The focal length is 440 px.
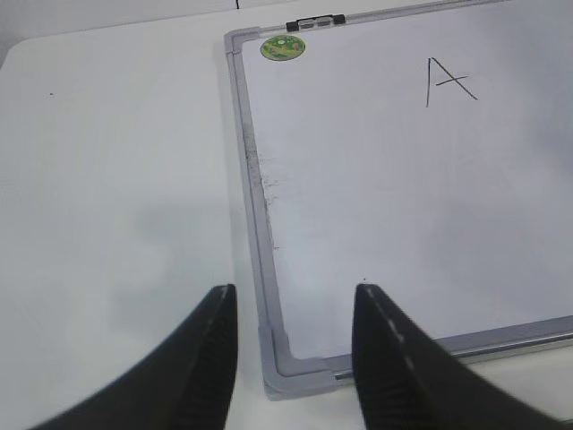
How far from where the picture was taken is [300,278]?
34.1cm

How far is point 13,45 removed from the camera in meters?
0.617

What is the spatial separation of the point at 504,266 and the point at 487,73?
0.801 feet

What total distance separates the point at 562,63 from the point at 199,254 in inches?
17.15

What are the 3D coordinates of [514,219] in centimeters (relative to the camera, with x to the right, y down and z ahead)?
(18.4, 1.5, 36.0)

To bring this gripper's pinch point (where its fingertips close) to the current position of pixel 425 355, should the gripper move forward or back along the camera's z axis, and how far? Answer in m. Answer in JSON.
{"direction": "back", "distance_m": 0.038}

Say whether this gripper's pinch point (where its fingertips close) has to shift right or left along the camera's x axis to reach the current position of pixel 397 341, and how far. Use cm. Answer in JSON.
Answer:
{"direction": "right", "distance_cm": 1.9}

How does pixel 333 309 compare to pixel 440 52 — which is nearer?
pixel 333 309

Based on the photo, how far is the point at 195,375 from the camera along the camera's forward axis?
0.250 ft

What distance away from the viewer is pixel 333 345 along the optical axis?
306 millimetres

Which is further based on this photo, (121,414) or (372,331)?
(372,331)

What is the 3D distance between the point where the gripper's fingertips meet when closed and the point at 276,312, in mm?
209

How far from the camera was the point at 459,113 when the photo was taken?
1.459 ft

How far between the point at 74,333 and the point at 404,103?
369mm

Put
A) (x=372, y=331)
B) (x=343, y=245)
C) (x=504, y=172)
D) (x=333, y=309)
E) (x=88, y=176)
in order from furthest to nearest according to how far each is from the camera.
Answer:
(x=88, y=176), (x=504, y=172), (x=343, y=245), (x=333, y=309), (x=372, y=331)

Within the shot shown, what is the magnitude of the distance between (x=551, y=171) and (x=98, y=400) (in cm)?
41.7

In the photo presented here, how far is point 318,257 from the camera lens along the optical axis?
1.153 feet

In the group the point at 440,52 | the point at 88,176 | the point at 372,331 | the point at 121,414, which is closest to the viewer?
the point at 121,414

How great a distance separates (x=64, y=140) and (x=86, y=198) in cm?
9.8

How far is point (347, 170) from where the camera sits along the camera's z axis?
0.408 m

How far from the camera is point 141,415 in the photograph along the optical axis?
0.063 meters

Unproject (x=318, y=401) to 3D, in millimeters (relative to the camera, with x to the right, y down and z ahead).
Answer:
(21, 131, 288)

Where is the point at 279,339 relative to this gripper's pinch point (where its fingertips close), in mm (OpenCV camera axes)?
(-7, 62, 189)

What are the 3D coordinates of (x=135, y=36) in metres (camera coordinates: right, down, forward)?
(-0.205, -0.223, 0.603)

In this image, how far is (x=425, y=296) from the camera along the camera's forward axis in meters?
0.323

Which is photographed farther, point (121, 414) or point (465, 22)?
point (465, 22)

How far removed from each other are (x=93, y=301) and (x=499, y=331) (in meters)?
0.301
